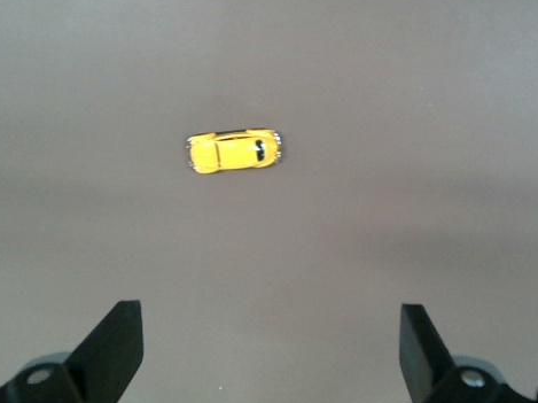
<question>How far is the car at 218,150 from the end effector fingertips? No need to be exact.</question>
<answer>It measures 15 in.</answer>
